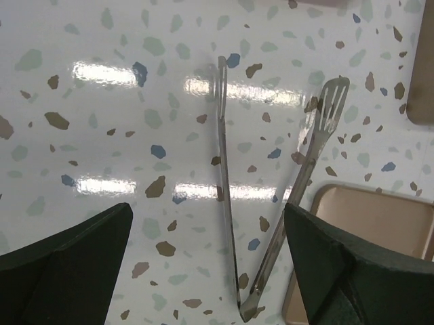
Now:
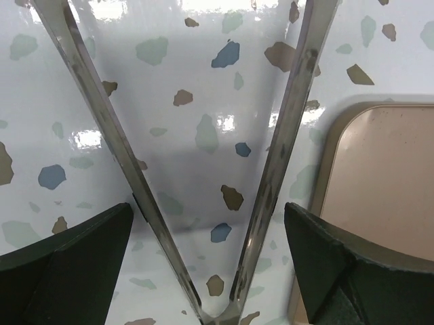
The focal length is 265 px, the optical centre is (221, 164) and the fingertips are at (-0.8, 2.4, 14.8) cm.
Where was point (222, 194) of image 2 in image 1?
[259, 221]
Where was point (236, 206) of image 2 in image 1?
[265, 229]
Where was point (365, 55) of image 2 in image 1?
[334, 163]
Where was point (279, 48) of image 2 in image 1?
[297, 154]
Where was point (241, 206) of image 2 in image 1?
[267, 230]
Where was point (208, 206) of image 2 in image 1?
[251, 226]
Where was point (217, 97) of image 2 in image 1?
[267, 171]
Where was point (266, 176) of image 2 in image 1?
[283, 215]
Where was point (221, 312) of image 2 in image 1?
[244, 301]
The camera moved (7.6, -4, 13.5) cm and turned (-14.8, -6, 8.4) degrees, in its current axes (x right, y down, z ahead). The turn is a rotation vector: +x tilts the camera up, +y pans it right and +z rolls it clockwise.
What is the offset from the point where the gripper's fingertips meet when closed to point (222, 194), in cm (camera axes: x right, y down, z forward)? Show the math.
Same point in image 1: (259, 221)
Lens distortion: small
Corrected for the turn = (259, 221) rotated by (14.8, 6, -8.4) degrees = (290, 144)
Shift in x = 290 - 222 = 68 px
Pixels from centre = 290 - 221 = 69 px
Depth = (focal length * move right - pixels from centre * move ahead) / shift = (265 * 7.6 - 69 * 13.5) / 68 = (2014 - 931.5) / 68 = 1082.5 / 68 = 15.9 cm
Right of the camera = (x - centre x) * depth / focal length = (222 - 221) * 15.9 / 265 = 0.1 cm
Down from the camera = (y - centre y) * depth / focal length = (194 - 164) * 15.9 / 265 = 1.8 cm
Offset = (right, down, depth) - fingertips = (0.1, 1.8, 15.9) - (-0.8, 2.4, 14.8) = (0.9, -0.6, 1.1) cm
Would the fingertips close on that exact spot? maybe
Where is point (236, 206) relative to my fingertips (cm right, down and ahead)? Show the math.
Same point in image 1: (265, 229)
Lens distortion: small
Corrected for the turn = (265, 229) rotated by (14.8, 6, -8.4) degrees = (297, 151)
Shift in x = 297 - 236 = 61 px
Pixels from centre = 297 - 221 = 76 px
Depth = (focal length * move right - pixels from centre * move ahead) / shift = (265 * 7.6 - 76 * 13.5) / 61 = (2014 - 1026) / 61 = 988 / 61 = 16.2 cm
Right of the camera = (x - centre x) * depth / focal length = (236 - 221) * 16.2 / 265 = 0.9 cm
Down from the camera = (y - centre y) * depth / focal length = (206 - 164) * 16.2 / 265 = 2.6 cm
Offset = (right, down, depth) - fingertips = (0.9, 2.6, 16.2) - (-0.8, 2.4, 14.8) = (1.7, 0.2, 1.4) cm
Would the fingertips close on that exact spot? maybe
